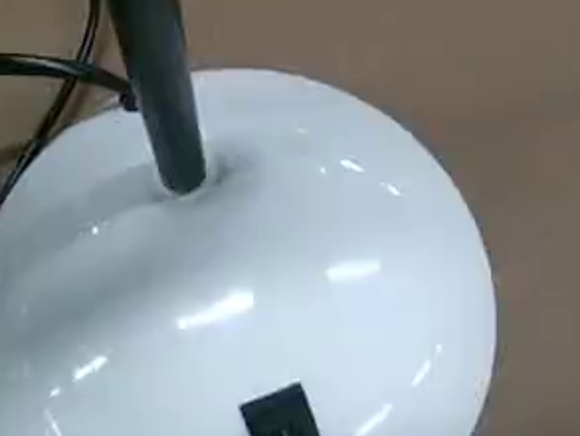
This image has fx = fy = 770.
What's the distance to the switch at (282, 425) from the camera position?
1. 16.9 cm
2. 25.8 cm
1
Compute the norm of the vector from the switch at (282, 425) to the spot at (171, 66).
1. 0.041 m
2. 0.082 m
2
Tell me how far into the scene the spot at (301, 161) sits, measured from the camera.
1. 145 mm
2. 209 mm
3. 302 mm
2
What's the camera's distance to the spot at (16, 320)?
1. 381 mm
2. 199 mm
2
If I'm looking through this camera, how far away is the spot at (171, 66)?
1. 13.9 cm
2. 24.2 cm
1
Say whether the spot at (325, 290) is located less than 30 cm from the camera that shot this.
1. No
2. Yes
2
